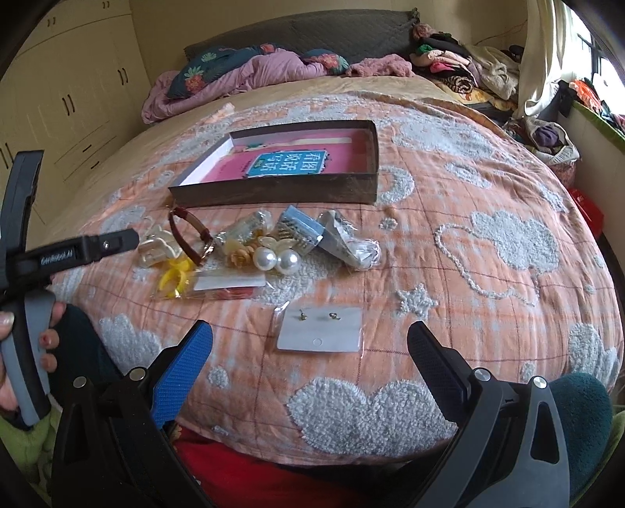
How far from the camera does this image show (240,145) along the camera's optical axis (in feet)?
1.541

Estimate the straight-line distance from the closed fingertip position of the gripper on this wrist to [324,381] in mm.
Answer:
70

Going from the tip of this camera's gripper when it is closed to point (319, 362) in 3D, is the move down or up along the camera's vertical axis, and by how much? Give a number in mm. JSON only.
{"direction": "down", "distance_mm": 45}

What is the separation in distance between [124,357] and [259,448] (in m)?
0.192

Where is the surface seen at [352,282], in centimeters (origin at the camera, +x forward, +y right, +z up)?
(21.5, 3.9, -2.3)

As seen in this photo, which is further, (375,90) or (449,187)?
(375,90)

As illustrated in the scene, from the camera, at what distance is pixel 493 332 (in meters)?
0.155

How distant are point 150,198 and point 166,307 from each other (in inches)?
11.22

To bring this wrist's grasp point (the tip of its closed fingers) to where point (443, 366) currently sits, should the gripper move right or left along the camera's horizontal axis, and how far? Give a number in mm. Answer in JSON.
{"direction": "right", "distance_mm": 49}

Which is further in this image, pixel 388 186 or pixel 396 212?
pixel 388 186

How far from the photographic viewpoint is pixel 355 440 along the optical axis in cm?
15.3

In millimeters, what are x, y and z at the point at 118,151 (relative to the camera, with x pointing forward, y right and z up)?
(1003, -1167, 639)

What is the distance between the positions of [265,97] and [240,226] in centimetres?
100.1

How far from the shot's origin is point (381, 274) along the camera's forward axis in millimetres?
214

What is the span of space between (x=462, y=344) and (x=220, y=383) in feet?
0.682

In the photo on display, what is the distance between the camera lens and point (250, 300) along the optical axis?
0.219 m

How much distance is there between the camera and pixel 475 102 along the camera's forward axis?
1040 mm

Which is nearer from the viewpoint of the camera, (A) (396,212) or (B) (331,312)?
(B) (331,312)

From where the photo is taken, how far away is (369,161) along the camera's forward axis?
34.3cm

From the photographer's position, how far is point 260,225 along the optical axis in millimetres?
258

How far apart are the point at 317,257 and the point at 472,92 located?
1680 mm

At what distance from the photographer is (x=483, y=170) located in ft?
0.980

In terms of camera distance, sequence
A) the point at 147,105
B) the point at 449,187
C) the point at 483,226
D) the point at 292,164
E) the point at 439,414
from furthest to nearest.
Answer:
the point at 147,105, the point at 292,164, the point at 449,187, the point at 483,226, the point at 439,414

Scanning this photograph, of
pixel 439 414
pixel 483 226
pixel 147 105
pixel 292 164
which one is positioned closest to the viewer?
pixel 439 414

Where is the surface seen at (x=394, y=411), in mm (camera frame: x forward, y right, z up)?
(148, 64, -119)

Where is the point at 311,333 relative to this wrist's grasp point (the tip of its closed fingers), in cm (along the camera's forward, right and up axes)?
(5.1, 0.0, -2.3)

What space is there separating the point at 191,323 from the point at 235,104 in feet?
3.661
